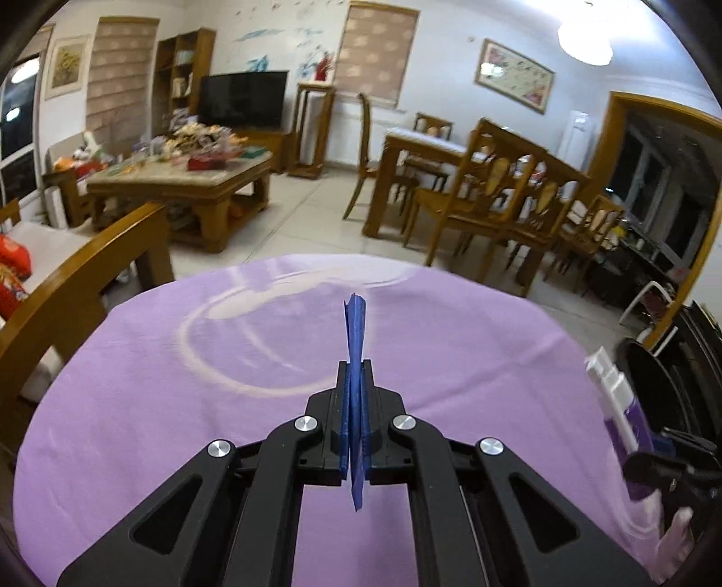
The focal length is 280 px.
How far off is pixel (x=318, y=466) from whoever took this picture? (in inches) 2.7
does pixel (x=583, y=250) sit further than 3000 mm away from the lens No.
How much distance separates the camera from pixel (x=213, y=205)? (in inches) 51.9
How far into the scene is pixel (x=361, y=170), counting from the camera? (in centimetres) 190.4
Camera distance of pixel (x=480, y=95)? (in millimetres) 2359
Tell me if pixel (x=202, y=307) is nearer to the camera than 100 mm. No.
